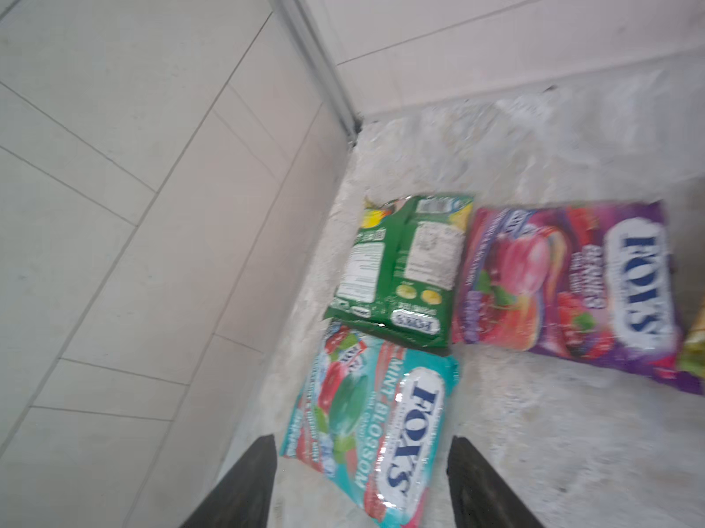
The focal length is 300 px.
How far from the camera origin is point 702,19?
0.293 metres

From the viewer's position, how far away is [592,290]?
0.702ft

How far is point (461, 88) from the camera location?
42.8 centimetres

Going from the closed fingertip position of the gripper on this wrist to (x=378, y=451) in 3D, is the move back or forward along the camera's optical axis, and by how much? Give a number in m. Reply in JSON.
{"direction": "forward", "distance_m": 0.136}

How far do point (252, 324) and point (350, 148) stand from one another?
1.060 ft

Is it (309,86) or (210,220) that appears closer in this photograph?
(210,220)

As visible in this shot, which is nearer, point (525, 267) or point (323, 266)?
point (525, 267)

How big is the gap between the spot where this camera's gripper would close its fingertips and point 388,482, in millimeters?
161

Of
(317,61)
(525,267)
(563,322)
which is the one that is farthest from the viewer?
(317,61)

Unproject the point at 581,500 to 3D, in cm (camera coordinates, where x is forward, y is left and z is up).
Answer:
(18.4, -15.4, -14.7)

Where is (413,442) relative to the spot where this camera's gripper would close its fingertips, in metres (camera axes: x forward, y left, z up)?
(0.127, -0.046, -0.073)

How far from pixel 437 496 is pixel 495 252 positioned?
0.657ft

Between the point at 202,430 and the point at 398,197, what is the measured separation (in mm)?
367

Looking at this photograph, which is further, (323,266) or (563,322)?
(323,266)

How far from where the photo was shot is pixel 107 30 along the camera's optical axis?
26.2 centimetres

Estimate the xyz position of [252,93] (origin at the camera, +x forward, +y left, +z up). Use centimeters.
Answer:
(38.0, 12.4, 19.7)

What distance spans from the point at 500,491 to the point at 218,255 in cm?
36.0

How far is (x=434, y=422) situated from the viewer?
22.0cm

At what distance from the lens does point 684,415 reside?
181mm

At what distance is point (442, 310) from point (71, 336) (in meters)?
0.322

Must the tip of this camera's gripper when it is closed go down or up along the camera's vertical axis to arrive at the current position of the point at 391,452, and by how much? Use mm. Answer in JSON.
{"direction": "down", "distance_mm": 82}

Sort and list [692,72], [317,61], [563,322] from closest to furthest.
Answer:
[563,322], [692,72], [317,61]

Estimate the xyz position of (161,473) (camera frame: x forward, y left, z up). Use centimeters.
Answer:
(32.2, 21.2, -21.8)

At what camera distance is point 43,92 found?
9.18 inches

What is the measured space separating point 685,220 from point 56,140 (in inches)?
19.73

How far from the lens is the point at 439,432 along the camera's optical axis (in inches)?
8.68

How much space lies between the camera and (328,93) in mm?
488
